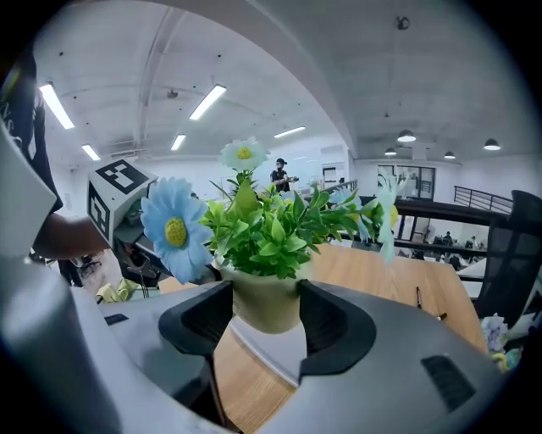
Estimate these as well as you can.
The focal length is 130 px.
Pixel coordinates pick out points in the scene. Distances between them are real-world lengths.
Input: How far is it from the spot at (219,133) over to the spot at (314,169)? A rough figure will do.
Output: 436 cm
Input: Camera-to-spot at (219,133) range? A rough figure will do.
Output: 482 cm
Input: camera to the spot at (347,153) distance pls
A rough figure will do.
Output: 392 cm
Input: At what distance from the camera does the spot at (310,170) appear? A rough figure will do.
Output: 494 cm
Input: In this picture, how far from the camera is the spot at (314,169)? A rough figure will do.
Output: 483 cm
Input: How far is the spot at (347,153) located from the spot at (310,170)? A rough figure will do.
Output: 159 cm
Input: How far away does the spot at (301,156) sit from the point where this was shot? A rough figure will do.
Output: 503 cm
